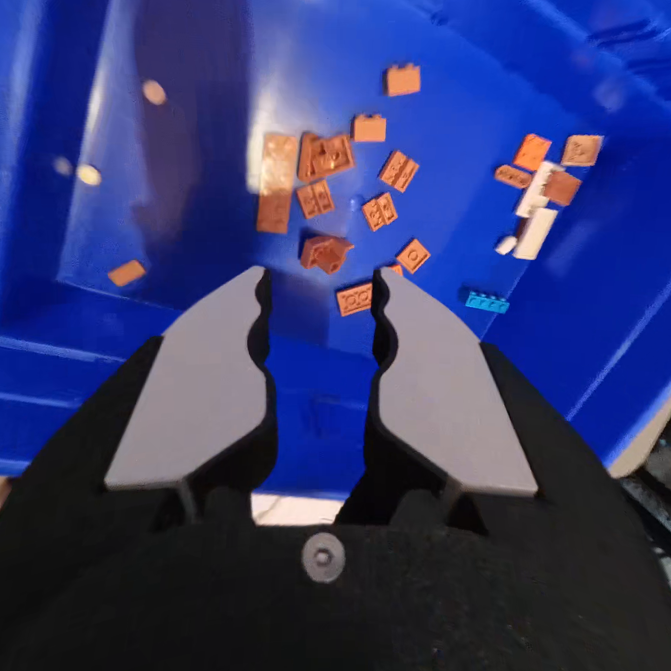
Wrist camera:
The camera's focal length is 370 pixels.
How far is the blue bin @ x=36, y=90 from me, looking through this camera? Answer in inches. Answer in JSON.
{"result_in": 4.3}
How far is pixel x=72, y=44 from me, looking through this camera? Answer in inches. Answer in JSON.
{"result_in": 4.7}
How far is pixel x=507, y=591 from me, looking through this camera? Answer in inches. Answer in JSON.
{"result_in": 2.1}
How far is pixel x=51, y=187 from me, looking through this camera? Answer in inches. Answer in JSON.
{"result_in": 5.7}
